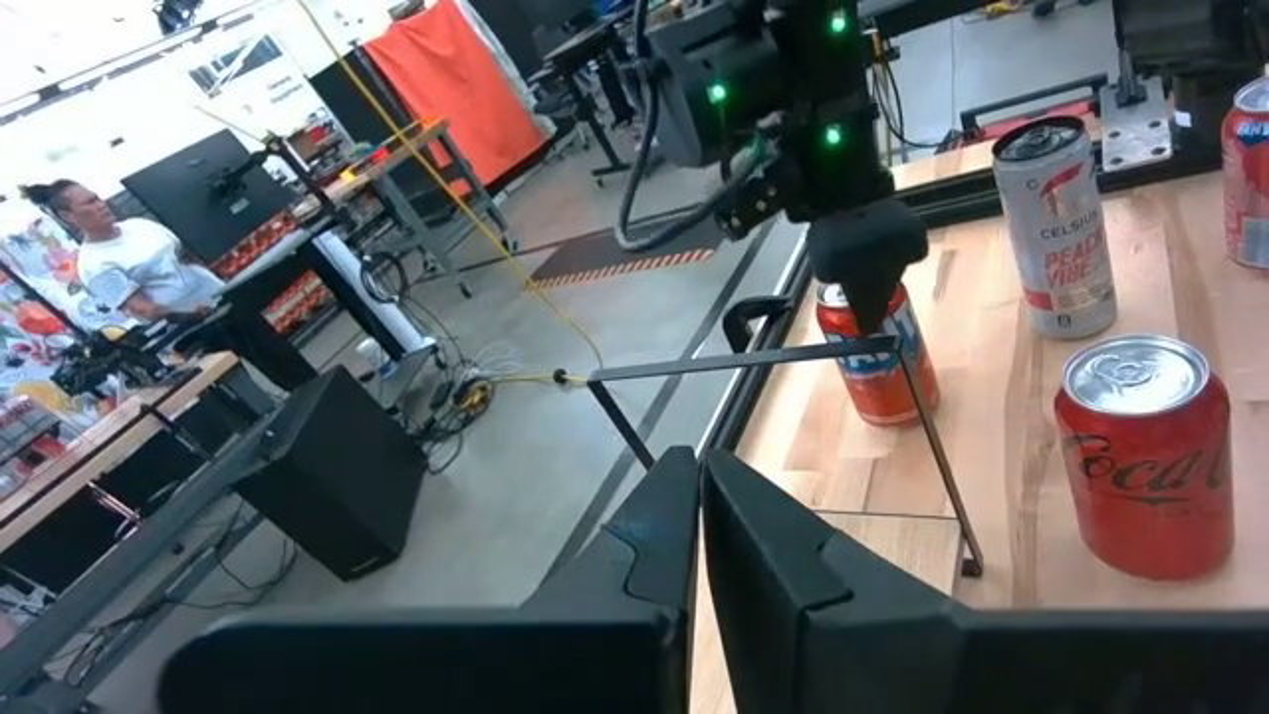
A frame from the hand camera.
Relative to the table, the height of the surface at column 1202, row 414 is 11.2 centimetres.
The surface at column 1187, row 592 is 0.0 centimetres above the table.
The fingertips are 29.5 centimetres off the table.
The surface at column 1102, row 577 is 0.0 centimetres above the table.
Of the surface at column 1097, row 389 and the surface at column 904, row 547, the surface at column 904, row 547 is lower.
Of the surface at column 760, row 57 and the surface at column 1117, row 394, the surface at column 1117, row 394 is lower.
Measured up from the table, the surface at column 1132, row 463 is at 9.4 centimetres.
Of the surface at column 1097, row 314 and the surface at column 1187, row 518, the surface at column 1187, row 518 is higher.
